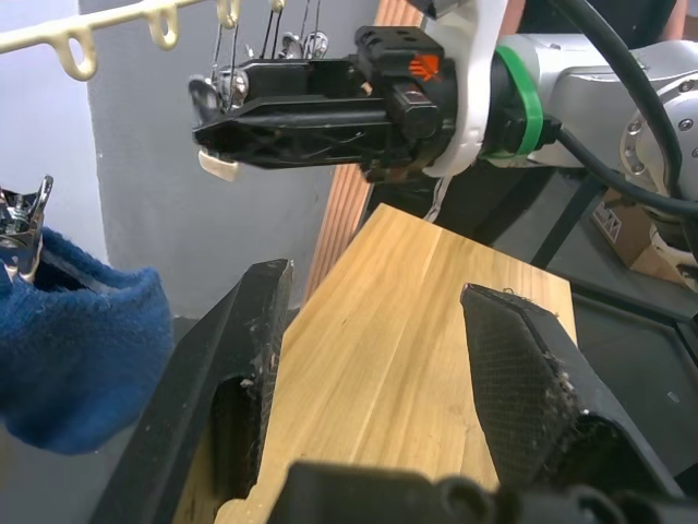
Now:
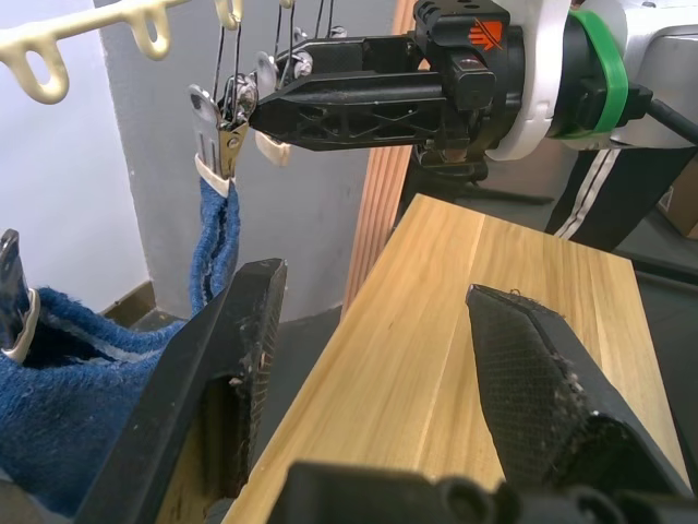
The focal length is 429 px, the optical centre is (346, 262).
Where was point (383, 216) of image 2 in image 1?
[346, 222]
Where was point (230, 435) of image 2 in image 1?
on the gripper
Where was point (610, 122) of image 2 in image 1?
[529, 147]
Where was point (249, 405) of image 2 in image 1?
on the gripper
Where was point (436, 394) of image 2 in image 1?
[380, 387]
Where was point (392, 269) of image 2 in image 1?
[350, 270]
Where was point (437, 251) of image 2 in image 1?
[395, 258]
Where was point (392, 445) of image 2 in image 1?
[334, 431]
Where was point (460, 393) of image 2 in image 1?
[403, 388]
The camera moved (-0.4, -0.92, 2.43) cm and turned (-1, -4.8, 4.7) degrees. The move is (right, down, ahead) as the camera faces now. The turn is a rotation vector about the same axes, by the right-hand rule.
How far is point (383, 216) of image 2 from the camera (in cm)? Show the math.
Same point in image 1: (346, 222)
Lens distortion: small
Without the rotation = (346, 222) rotated by (1, 4.8, -4.7) degrees = (378, 213)
Parallax in x = 378 - 383 = -5 px, too small to triangulate
Depth ≈ 54.1 cm
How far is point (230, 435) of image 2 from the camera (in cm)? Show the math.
Same point in image 1: it moves with the camera, so can't triangulate
Depth ≈ 6.5 cm
